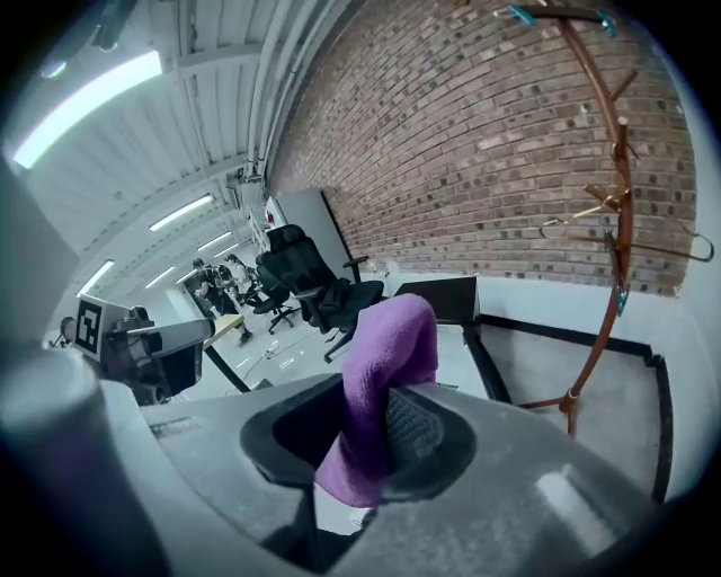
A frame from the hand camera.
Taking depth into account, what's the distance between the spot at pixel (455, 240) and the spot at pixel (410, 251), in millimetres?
The distance is about 396 mm.
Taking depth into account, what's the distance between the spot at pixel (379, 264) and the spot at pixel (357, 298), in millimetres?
The distance is about 630 mm.
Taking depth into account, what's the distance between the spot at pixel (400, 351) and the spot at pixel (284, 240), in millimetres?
The distance is about 1311 mm.
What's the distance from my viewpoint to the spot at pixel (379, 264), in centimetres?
170.2 cm from the camera.
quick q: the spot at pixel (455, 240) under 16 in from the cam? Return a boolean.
false
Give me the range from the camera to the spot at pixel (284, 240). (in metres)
Around 1.178 m.
